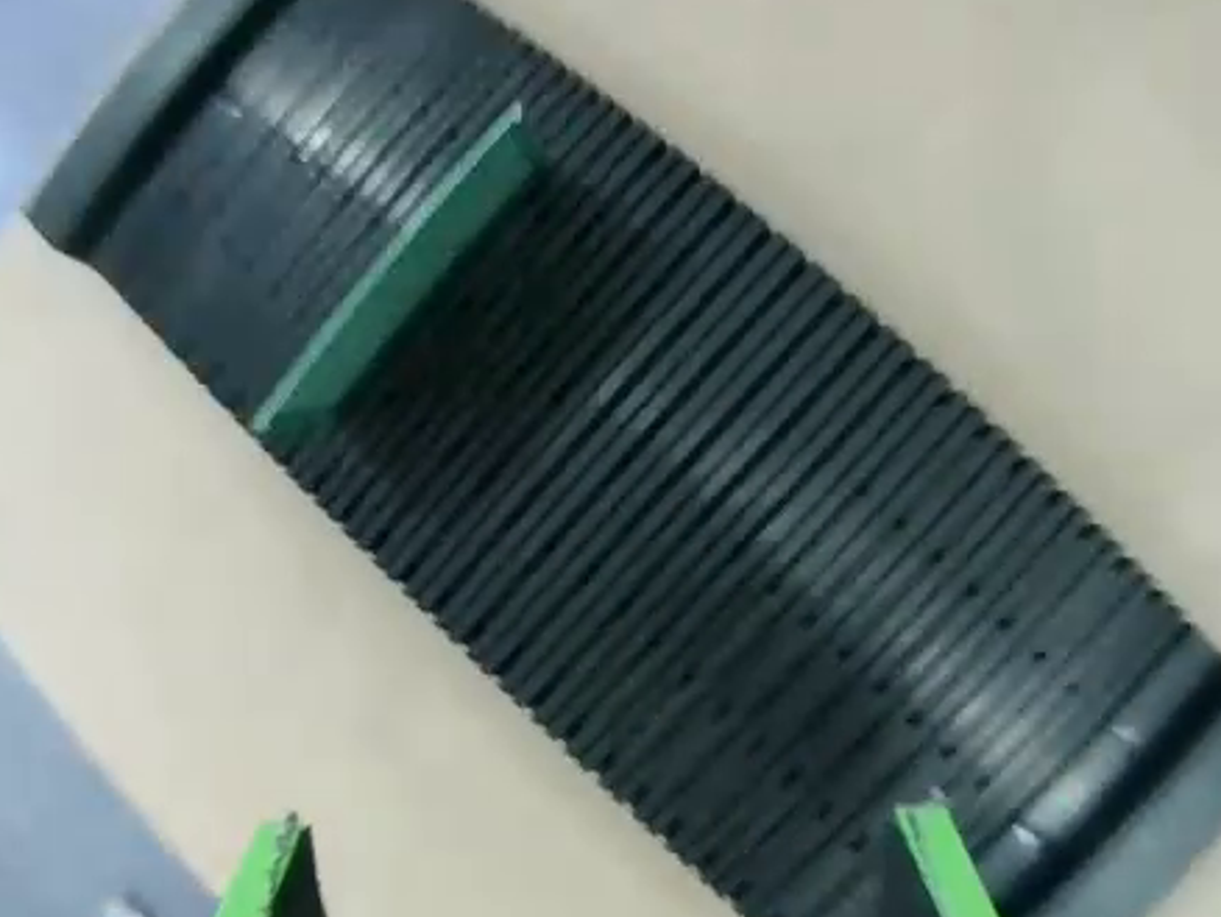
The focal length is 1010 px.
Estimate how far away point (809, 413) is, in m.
0.320
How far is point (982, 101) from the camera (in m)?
0.326
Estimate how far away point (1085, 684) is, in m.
0.301
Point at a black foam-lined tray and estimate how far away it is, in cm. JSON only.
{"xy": [670, 483], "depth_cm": 33.0}
